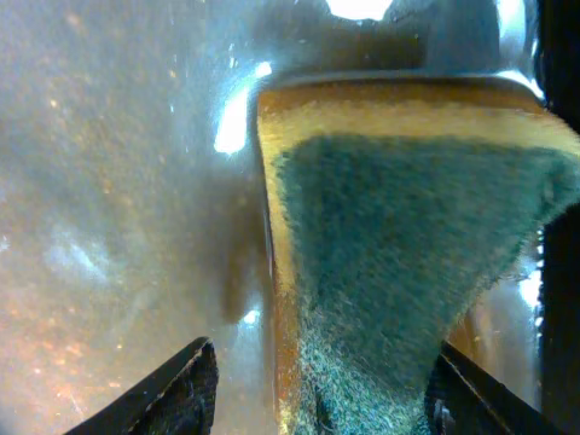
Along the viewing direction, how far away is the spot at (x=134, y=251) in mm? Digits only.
104
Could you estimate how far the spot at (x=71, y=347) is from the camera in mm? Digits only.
120
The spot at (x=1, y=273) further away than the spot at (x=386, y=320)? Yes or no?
yes
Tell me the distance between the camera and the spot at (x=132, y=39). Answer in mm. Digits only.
84
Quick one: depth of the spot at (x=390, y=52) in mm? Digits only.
76
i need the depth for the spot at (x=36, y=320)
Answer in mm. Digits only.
117
